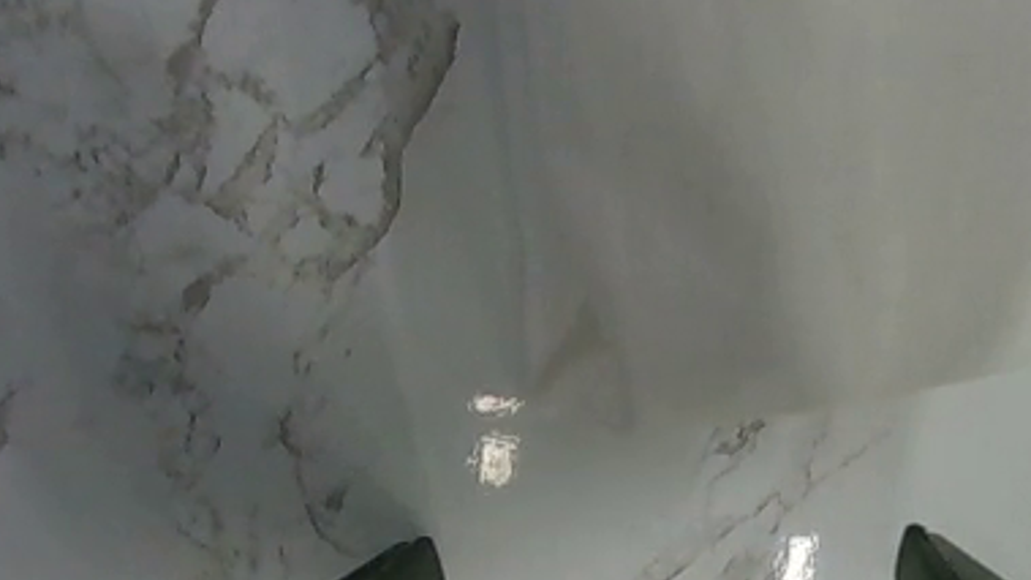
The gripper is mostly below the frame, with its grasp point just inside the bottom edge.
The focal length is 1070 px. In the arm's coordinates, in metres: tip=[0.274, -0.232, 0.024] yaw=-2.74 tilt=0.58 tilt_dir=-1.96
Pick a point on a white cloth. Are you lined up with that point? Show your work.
White cloth: pixel (915, 80)
Spot straight below the gripper: (617, 509)
Offset right in the image ≈ 0.046 m
Offset up in the image ≈ 0.060 m
Image right, in the arm's axes = (cos(yaw), sin(yaw)) = (cos(-2.74), sin(-2.74)) = (-0.920, -0.391)
Image up, in the arm's axes = (-sin(yaw), cos(yaw)) = (0.391, -0.920)
Move = offset right · image right + offset up · image up = 0.046 · (-0.920, -0.391) + 0.060 · (0.391, -0.920) = (-0.019, -0.073) m
New position = tip + move = (0.274, -0.232) + (-0.019, -0.073) = (0.255, -0.305) m
Distance to move = √((-0.019)² + (-0.073)²) = 0.075 m
Lined up (within 0.02 m)? 0.075 ≥ 0.02, so no
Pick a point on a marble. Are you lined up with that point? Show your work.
Marble: pixel (159, 276)
Spot straight below the gripper: (617, 509)
Offset right in the image ≈ -0.055 m
Offset up in the image ≈ 0.046 m
Image right, in the arm's axes = (cos(yaw), sin(yaw)) = (cos(-2.74), sin(-2.74)) = (-0.920, -0.391)
Image up, in the arm's axes = (-sin(yaw), cos(yaw)) = (0.391, -0.920)
Move = offset right · image right + offset up · image up = -0.055 · (-0.920, -0.391) + 0.046 · (0.391, -0.920) = (0.069, -0.021) m
New position = tip + move = (0.274, -0.232) + (0.069, -0.021) = (0.343, -0.253) m
Distance to move = √(0.069² + (-0.021)²) = 0.072 m
Lined up (within 0.02 m)? 0.072 ≥ 0.02, so no
